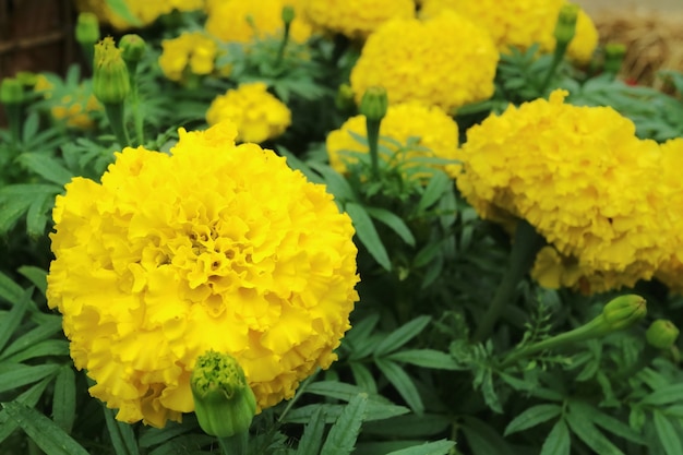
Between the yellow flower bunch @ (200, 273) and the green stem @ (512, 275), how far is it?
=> I get 14.5 cm.
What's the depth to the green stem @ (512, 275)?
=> It's 42.0 cm away.
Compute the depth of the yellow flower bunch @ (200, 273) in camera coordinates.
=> Looks like 31.5 cm.
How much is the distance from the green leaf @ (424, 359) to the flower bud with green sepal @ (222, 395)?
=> About 13.4 cm, straight-line.
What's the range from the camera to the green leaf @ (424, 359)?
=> 40.3 cm.
